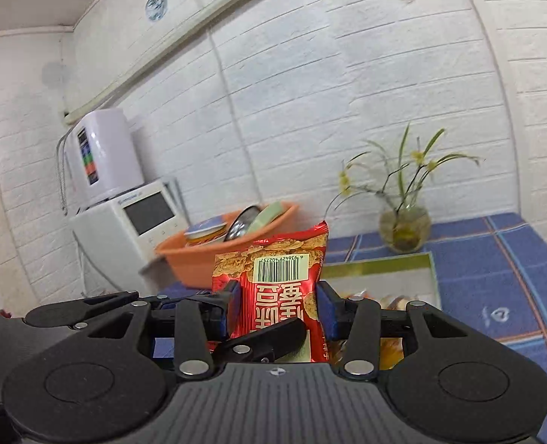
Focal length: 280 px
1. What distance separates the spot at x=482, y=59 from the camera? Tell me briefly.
Roughly 39.1 centimeters from the viewpoint.
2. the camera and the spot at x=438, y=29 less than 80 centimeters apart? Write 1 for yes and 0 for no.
1
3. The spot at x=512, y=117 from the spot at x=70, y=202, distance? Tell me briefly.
Just about 142.2 centimeters.
